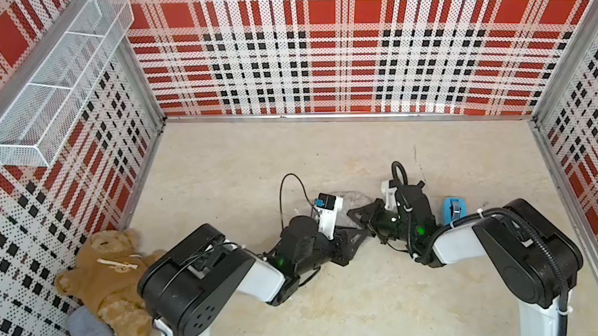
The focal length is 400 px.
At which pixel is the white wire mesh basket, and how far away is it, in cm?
(33, 132), 69.4 cm
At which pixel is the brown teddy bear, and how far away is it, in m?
(106, 255), 0.851 m
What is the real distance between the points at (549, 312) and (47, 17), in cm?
102.6
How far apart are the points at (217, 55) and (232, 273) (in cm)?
76.5
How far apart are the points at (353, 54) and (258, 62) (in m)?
0.271
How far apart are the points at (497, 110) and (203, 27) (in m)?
0.899
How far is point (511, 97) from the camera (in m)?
1.236
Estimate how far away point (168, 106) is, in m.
1.248
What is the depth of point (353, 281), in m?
0.910
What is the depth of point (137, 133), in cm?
117.6
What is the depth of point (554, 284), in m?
0.530
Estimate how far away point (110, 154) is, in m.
1.033
